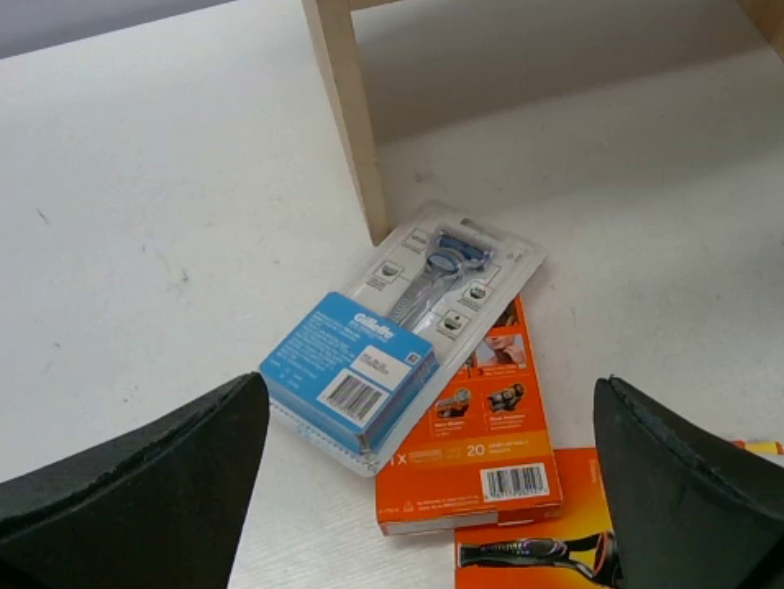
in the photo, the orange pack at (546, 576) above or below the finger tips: below
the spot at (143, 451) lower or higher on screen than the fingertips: lower
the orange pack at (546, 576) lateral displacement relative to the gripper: right by 5.5 cm
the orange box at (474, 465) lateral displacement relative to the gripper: right by 1.5 cm
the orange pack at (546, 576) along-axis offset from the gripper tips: 3.0 cm
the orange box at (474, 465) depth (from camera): 35.2 cm
